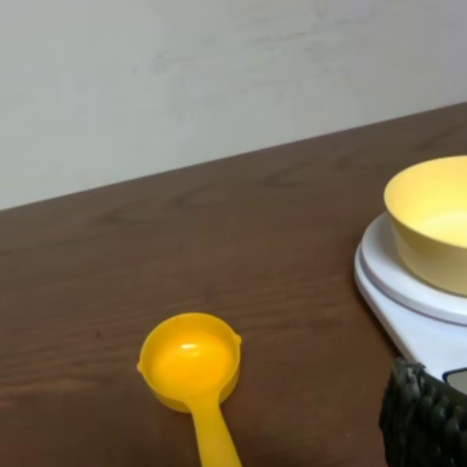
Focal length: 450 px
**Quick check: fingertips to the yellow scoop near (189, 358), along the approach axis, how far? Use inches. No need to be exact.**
7 in

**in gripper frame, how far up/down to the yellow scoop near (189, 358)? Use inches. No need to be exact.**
5 in down

